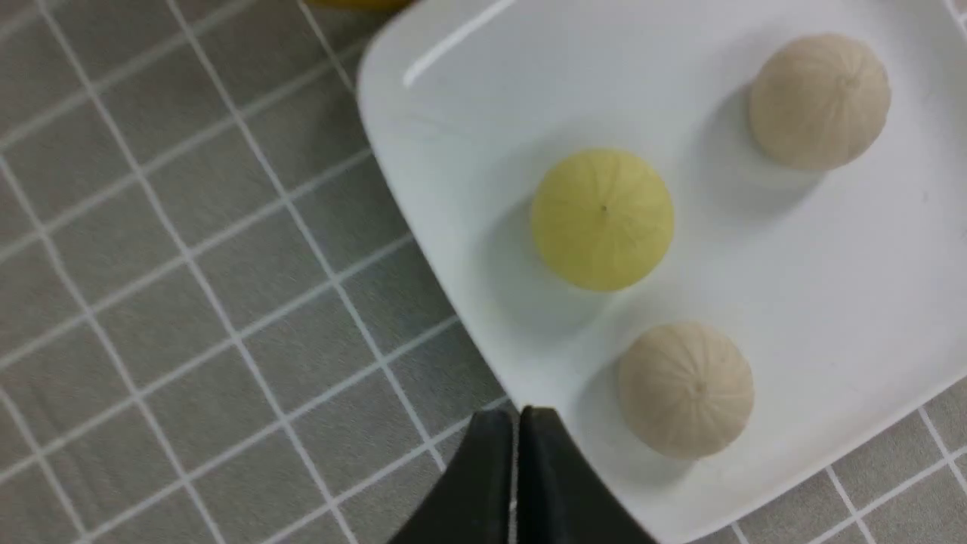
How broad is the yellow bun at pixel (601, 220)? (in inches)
2.1 inches
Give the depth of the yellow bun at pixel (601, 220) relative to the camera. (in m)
0.252 metres
